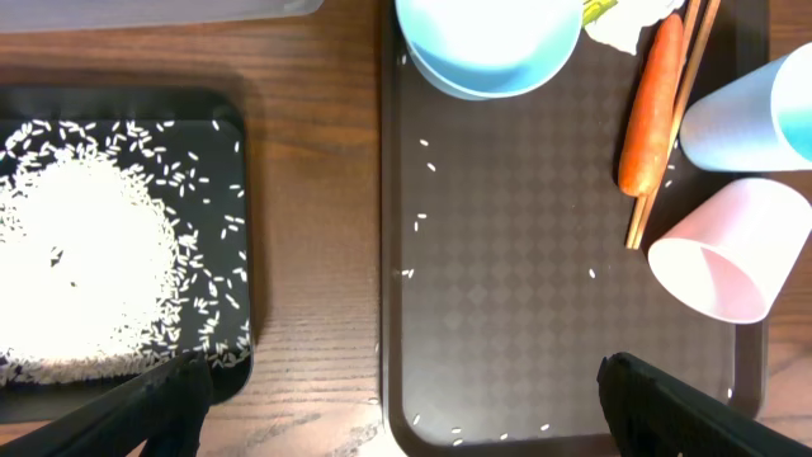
fingertips to the carrot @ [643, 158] ... 27 centimeters
fingertips to the small light blue dish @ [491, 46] ... 26 centimeters
fingertips to the brown serving tray @ [505, 323] ... 22 centimeters
